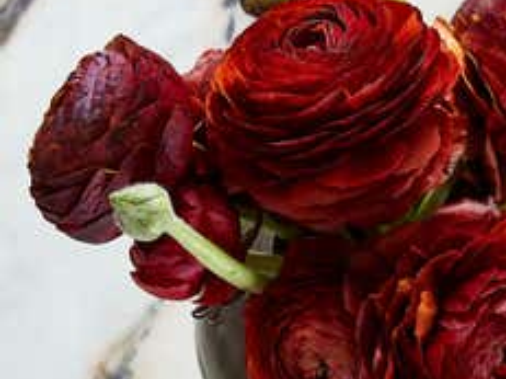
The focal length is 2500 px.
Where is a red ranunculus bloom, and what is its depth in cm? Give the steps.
Location: (336, 110)
Edges: (209, 132), (452, 90)
Size in pixels = √((452 − 209)² + (132 − 90)²) = 247 px
Actual size ≈ 7.2 cm
Distance from the camera = focal length × actual size ÷ size in pixels = 2500 × 7.2 ÷ 247 = 72.9 cm
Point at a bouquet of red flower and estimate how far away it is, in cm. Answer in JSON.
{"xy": [393, 196], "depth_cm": 74.6}
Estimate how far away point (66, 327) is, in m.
1.05
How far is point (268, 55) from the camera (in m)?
0.73
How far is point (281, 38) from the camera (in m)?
0.74
